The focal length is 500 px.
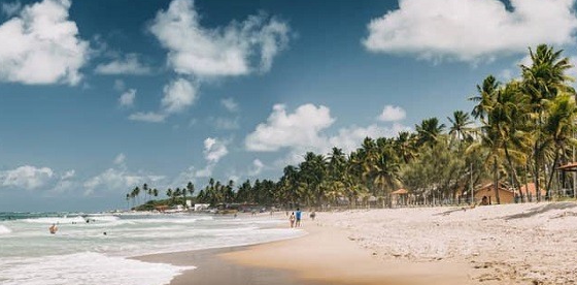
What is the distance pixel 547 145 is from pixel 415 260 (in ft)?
98.5

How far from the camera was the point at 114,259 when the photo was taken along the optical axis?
20326mm

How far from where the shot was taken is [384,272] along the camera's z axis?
13424 millimetres

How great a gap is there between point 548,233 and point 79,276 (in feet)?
56.9

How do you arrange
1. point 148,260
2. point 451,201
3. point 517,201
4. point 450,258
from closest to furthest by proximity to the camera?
point 450,258 < point 148,260 < point 517,201 < point 451,201

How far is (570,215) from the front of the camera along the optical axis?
24094 millimetres

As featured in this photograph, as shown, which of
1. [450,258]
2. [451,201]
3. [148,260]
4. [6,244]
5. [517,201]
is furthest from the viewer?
[451,201]

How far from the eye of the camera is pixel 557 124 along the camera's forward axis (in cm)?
3666

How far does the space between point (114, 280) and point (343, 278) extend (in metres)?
6.39

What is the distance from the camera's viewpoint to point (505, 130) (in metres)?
42.2

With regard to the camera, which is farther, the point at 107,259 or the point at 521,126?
the point at 521,126

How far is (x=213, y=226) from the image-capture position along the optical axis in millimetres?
62051

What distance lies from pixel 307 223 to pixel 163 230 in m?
17.5

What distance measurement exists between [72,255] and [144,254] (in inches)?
120

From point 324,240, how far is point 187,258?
9962 mm

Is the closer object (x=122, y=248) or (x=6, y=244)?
(x=122, y=248)

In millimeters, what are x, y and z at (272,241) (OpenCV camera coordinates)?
(-956, 5981, 30463)

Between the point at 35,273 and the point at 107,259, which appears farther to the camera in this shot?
the point at 107,259

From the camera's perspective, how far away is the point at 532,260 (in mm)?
12178

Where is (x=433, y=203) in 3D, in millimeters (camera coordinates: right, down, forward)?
(21246, 9001, 72779)

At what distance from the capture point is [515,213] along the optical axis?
3107cm

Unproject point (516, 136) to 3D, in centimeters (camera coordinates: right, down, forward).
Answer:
(1933, -48, 4189)

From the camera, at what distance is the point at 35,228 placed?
6270 centimetres
